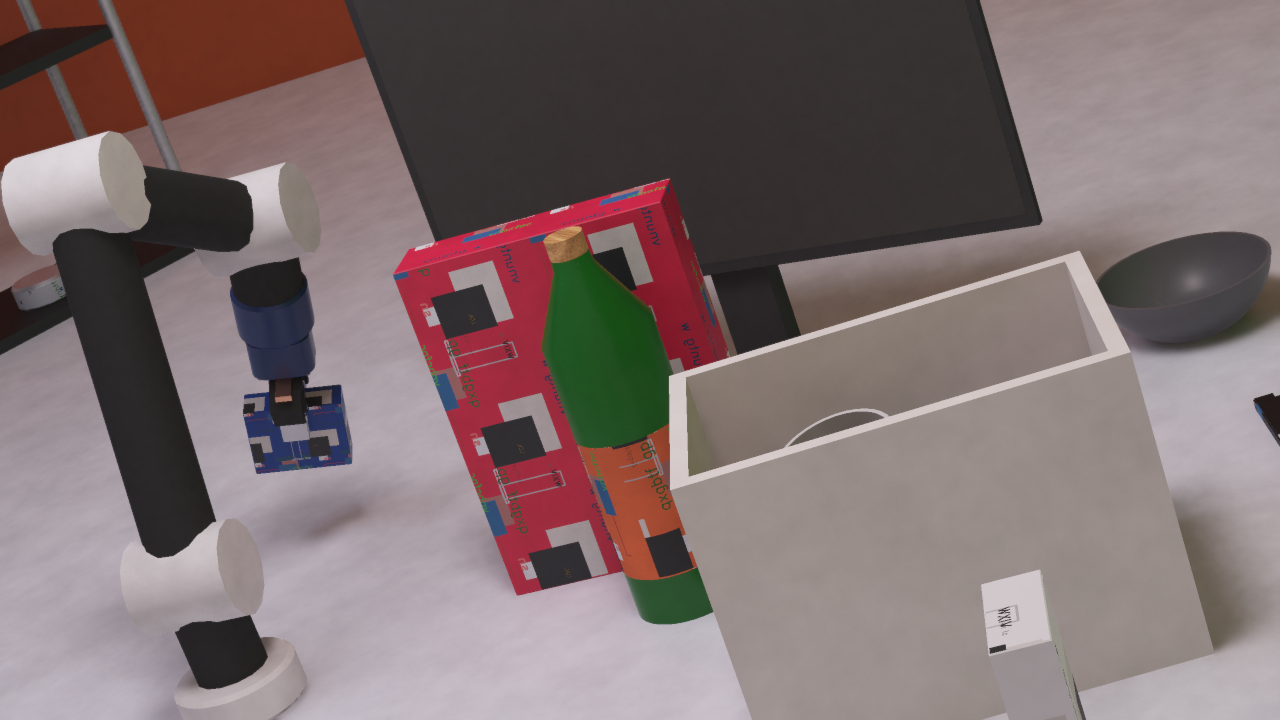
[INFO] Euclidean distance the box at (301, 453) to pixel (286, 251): 0.25 meters.
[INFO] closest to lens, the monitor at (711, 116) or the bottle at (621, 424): The bottle.
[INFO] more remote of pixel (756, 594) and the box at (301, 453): The box at (301, 453).
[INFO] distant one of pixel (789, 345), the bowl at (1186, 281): The bowl at (1186, 281).
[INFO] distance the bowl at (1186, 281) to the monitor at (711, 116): 0.44 meters.
